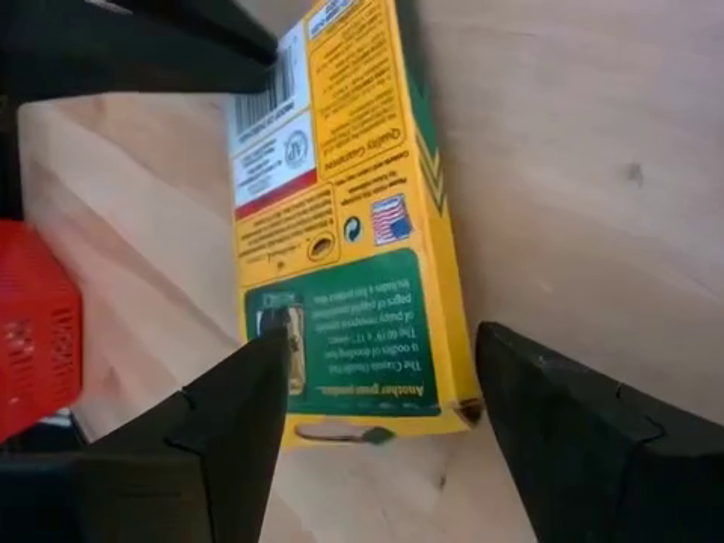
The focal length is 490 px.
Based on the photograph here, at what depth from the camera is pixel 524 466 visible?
0.093m

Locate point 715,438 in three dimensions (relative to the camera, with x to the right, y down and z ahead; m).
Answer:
(0.045, 0.021, 0.063)

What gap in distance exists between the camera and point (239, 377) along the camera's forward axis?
79mm

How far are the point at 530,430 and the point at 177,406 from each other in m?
0.060

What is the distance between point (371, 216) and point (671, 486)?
0.063 m

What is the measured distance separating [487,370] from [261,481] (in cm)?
5.3

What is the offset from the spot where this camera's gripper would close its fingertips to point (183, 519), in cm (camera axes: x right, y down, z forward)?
(-2.7, 0.9, -5.7)

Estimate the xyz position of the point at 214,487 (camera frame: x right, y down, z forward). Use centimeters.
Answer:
(-1.9, 2.7, 6.2)

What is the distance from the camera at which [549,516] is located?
0.276 feet

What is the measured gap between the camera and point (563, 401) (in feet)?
0.254

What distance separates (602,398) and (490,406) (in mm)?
36

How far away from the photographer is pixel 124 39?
112 mm

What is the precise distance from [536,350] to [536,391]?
11mm

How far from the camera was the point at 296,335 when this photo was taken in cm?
11.4

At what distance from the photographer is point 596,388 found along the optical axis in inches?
3.02

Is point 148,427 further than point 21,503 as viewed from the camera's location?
Yes

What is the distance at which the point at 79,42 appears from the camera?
0.359ft

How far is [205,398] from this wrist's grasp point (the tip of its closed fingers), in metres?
0.049

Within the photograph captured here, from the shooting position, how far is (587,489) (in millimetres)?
73

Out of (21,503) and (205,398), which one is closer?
(21,503)

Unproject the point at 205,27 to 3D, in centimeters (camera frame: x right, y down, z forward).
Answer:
(-3.6, -5.6, 11.0)
